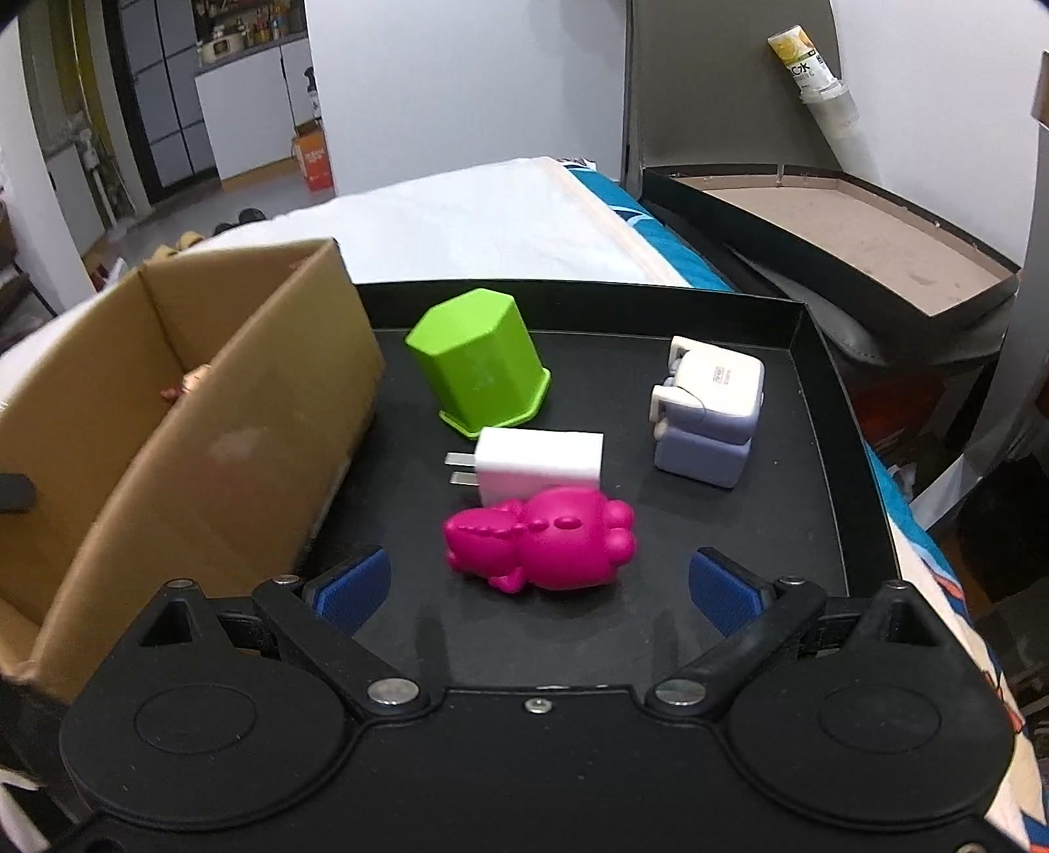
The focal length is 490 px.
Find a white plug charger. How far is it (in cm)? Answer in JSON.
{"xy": [540, 458], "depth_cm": 17.2}
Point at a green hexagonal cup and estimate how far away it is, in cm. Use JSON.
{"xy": [478, 364], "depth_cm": 19.8}
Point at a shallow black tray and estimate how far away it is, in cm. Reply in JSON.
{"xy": [823, 394], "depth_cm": 21.3}
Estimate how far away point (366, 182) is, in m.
1.26
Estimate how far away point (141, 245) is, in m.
1.70
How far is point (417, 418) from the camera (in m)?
0.24
